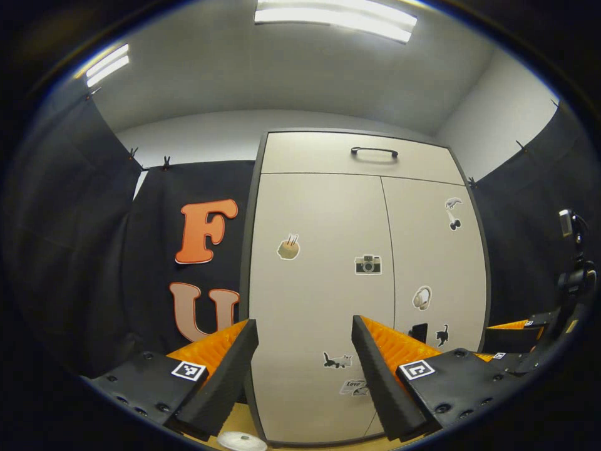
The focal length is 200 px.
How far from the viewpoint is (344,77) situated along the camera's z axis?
4.418 feet

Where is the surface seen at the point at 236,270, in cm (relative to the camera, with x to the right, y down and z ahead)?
(-25.1, 20.2, 74.3)

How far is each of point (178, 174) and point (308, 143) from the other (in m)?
0.827

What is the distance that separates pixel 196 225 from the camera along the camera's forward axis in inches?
31.52

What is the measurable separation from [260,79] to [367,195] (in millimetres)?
1913

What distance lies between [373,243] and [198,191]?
848 millimetres

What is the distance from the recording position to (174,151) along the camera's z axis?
157.8 centimetres

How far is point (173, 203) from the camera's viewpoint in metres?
0.827

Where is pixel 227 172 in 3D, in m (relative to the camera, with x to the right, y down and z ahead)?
(-0.366, -0.302, 0.927)

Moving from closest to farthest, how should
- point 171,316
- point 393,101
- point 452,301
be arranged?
point 452,301 → point 171,316 → point 393,101

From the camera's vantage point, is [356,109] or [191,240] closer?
[191,240]

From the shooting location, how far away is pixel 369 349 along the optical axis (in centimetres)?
9.0

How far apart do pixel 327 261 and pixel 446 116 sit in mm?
2485

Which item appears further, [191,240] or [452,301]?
[191,240]

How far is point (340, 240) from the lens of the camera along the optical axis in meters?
0.344

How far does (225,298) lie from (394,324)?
0.634 meters

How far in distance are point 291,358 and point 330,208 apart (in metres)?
0.315

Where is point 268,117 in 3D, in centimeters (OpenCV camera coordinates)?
(-33.1, -127.2, 178.2)

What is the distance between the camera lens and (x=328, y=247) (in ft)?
1.116

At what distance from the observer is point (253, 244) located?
346 mm

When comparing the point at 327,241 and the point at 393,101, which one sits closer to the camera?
the point at 327,241

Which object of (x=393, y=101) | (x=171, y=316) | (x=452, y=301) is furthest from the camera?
(x=393, y=101)

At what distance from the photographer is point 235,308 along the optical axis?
0.685 meters
